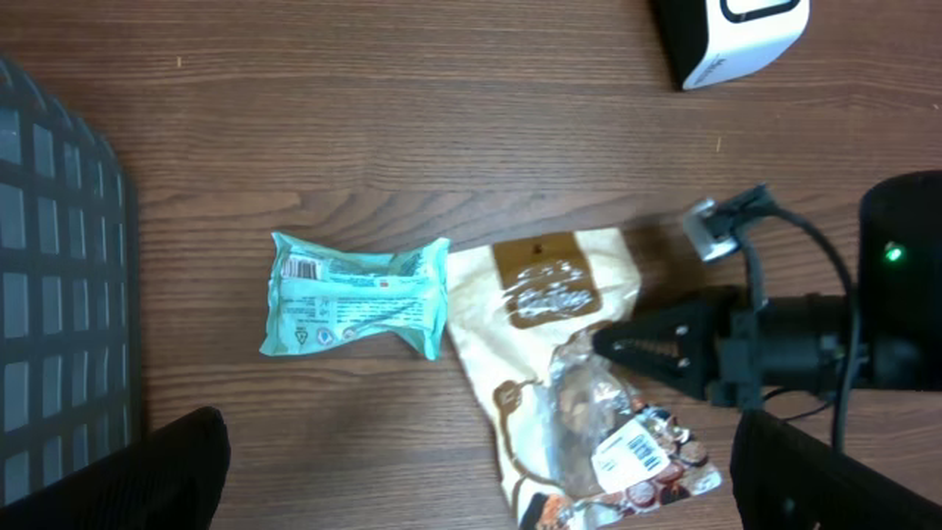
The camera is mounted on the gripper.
> How deep is the teal packet relative to the fingertips, in the gripper's pointing direction (centimetres)?
Around 20.7 centimetres to go.
> TCP to the white barcode label located at (629, 457), side/vertical/depth components (centimetres)?
12.0 centimetres right, 22.0 centimetres down and 19.4 centimetres forward from the fingertips.
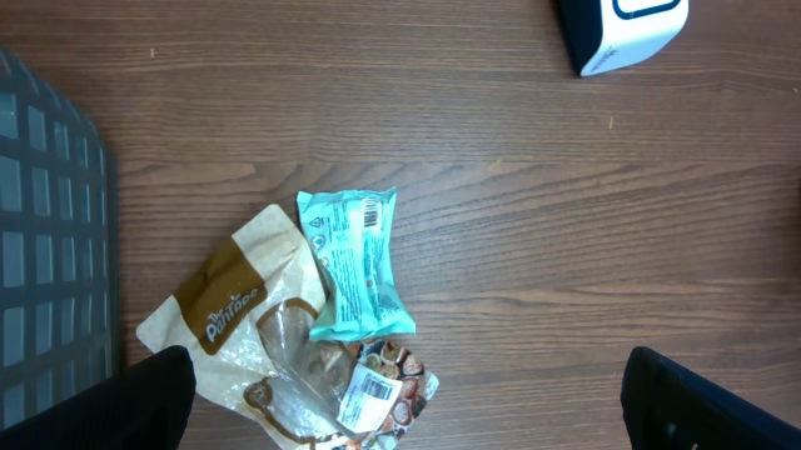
> How deep is the label located at (371, 395) relative to the fingertips, in the gripper's pointing direction (centimetres)?
Around 14.8 centimetres to go.
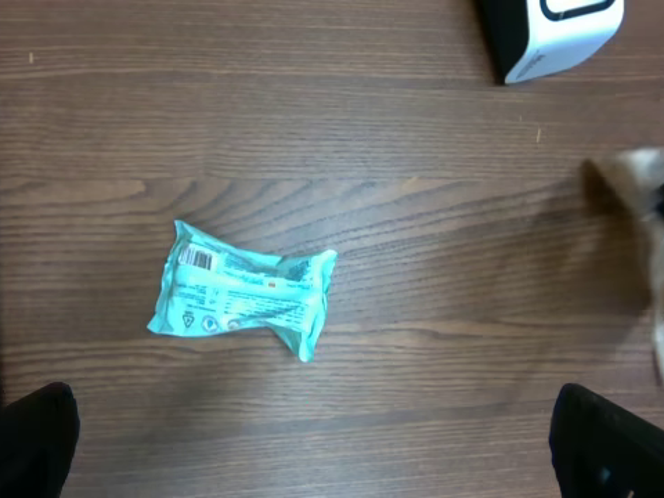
> How deep is the teal packet relative to the fingertips, in the gripper's pointing direction (centimetres)?
Around 20.9 centimetres to go.
